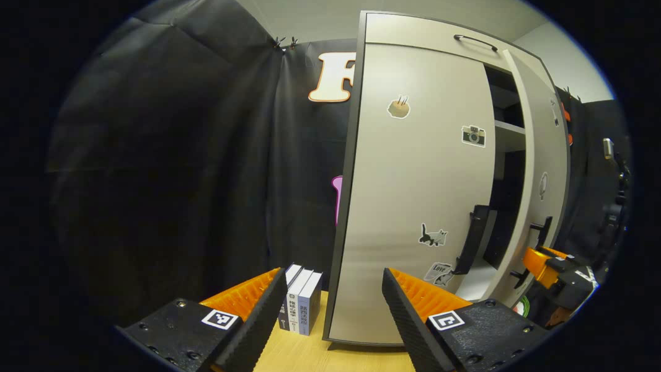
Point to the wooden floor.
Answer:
(312, 371)

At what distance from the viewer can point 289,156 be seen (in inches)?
32.37

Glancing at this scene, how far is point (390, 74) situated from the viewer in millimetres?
295

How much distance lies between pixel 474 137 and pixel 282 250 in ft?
2.881

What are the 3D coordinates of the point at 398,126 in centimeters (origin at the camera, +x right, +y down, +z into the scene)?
(11.2, -11.2, 30.1)

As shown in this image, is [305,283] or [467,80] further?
[305,283]

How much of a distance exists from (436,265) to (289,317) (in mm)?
497

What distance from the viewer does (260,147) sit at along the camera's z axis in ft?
2.561

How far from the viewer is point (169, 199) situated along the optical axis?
1.284 feet

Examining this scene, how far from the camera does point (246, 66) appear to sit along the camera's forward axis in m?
0.565

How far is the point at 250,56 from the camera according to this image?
0.562 m

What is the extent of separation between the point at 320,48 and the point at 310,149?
0.602 m

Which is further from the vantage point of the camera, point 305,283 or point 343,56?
point 343,56

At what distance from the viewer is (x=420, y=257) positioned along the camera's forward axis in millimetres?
311

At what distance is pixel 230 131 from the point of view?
0.588 m

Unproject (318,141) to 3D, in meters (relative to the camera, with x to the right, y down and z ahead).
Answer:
(-0.050, -0.208, 0.788)

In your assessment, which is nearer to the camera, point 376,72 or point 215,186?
point 376,72

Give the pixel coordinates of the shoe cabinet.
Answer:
(436,26)

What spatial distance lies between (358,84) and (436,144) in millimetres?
180

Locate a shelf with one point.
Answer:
(510, 128)
